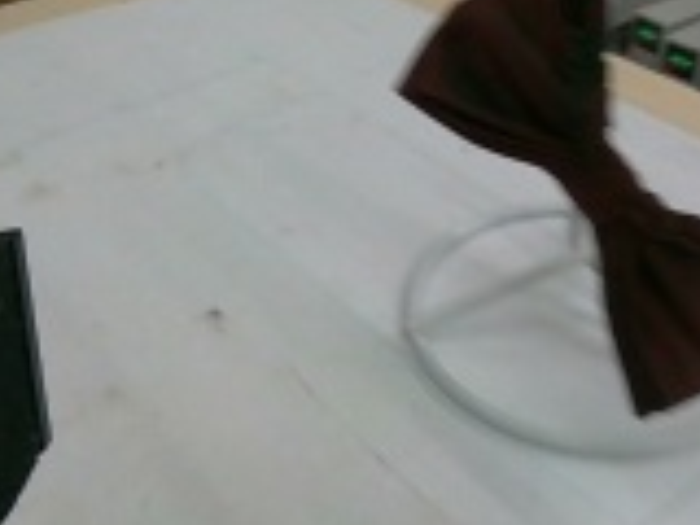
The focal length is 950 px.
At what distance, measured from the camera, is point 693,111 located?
1.639 feet

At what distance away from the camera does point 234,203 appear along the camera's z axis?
1.388 ft

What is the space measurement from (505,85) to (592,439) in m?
0.124

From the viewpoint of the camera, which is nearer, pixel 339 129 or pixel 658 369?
pixel 658 369

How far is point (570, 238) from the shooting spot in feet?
1.282

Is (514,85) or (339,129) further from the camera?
(339,129)

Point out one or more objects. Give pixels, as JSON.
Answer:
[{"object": "bow tie", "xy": [623, 216]}]

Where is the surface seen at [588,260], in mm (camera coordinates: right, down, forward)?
(96, -1, 377)

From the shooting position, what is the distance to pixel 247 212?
1.373 feet

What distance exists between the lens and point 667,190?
0.413m

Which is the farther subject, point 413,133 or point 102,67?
point 102,67

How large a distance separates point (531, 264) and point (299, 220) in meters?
0.101

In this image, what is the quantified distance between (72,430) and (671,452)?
0.194m

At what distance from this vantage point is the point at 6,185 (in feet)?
1.457

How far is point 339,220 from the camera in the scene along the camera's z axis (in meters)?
0.409

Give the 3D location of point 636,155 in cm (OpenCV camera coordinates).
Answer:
(13.4, -5.0, 43.8)

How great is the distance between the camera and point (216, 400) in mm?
328

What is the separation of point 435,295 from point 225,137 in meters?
0.159
